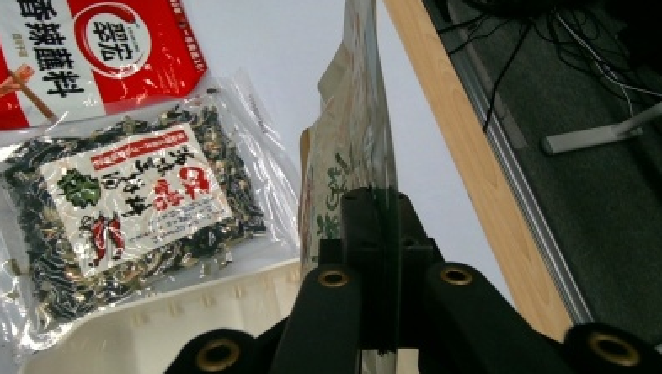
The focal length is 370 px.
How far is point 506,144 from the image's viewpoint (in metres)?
1.32

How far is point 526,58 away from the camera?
1.51m

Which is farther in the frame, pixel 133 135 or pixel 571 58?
pixel 571 58

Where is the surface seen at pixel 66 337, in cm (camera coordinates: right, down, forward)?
(-16.5, 9.4, 22.9)

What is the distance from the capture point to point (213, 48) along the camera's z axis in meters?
0.39

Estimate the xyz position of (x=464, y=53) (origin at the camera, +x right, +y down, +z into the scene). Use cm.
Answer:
(52.6, -52.8, 143.6)

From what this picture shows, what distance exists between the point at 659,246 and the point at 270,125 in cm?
161.1

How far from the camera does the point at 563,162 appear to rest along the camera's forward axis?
1.35 metres

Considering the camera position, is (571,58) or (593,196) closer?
(593,196)

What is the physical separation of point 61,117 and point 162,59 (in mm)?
104

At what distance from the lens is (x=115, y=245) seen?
0.29 m

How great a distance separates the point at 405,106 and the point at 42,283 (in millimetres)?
372

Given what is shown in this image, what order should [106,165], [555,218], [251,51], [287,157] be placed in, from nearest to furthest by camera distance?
[106,165], [287,157], [251,51], [555,218]

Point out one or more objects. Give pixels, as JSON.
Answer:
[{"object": "pouch", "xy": [354, 149]}]

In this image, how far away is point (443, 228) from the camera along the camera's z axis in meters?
0.38

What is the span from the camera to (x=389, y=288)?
0.08 metres

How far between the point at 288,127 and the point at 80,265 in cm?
21.5

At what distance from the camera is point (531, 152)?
133.8 centimetres
